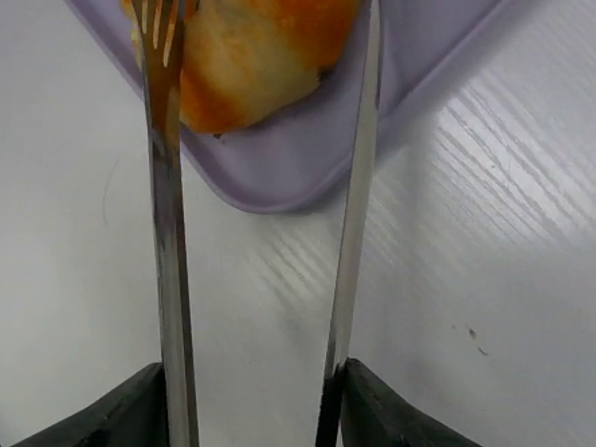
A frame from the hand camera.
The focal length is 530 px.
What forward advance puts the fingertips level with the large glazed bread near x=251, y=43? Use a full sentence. The fingertips would draw even with the large glazed bread near x=251, y=43 after a forward move of 90 millimeters.
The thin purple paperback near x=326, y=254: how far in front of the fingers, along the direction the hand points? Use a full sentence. No thin purple paperback in view, so I can't say.
